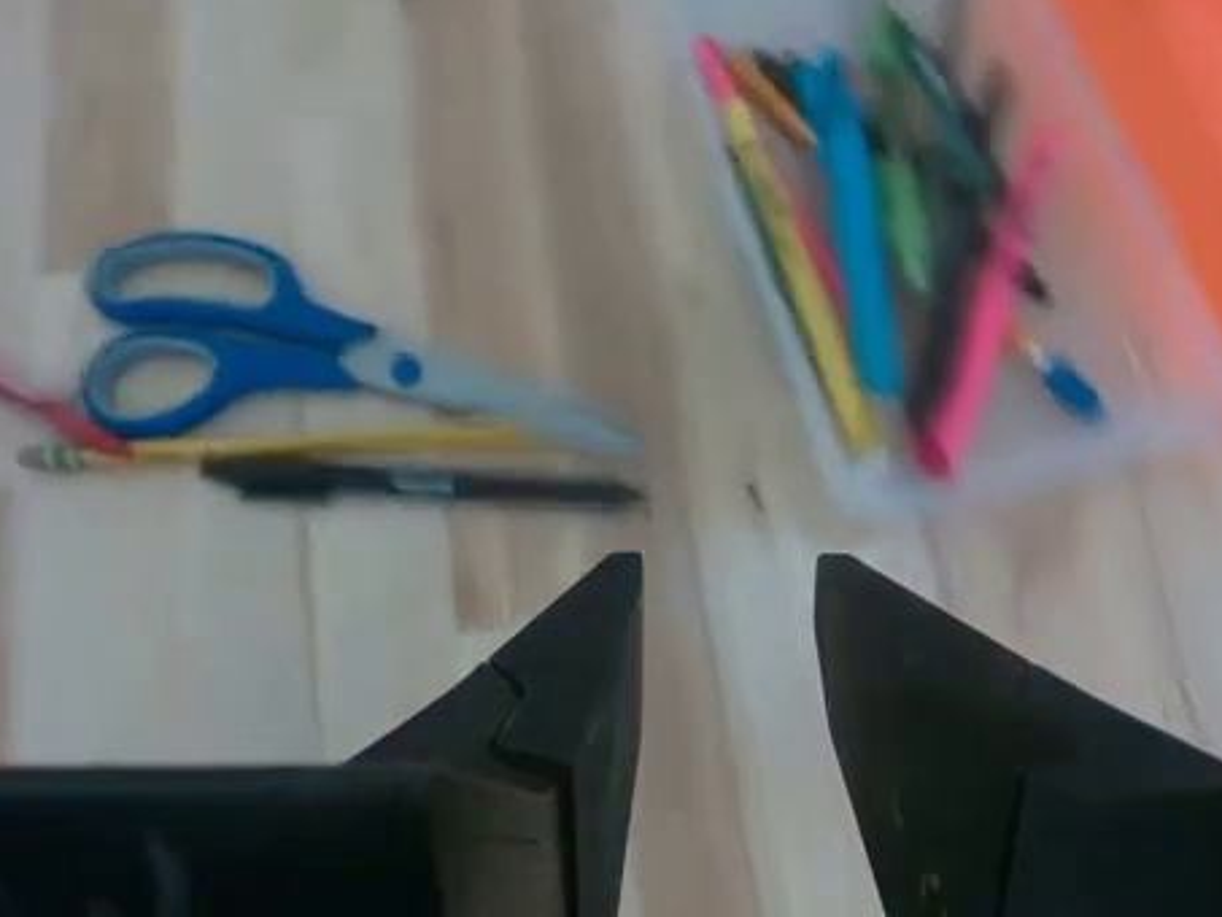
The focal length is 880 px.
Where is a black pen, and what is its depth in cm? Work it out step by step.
Pixel: (276, 481)
Edge pixels: (211, 479), (632, 487)
Size in the image = sqrt((632 - 211)**2 + (487 - 479)**2) = 421 px
True size ~ 13.7 cm
Distance = focal length * true size / size in the image = 880 * 13.7 / 421 = 28.6 cm
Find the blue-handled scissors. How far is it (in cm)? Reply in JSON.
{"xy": [287, 346], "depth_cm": 29.4}
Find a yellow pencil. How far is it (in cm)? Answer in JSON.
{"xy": [816, 311], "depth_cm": 29.6}
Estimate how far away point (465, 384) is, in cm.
29.5
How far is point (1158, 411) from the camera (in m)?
0.285
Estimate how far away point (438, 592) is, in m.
0.279
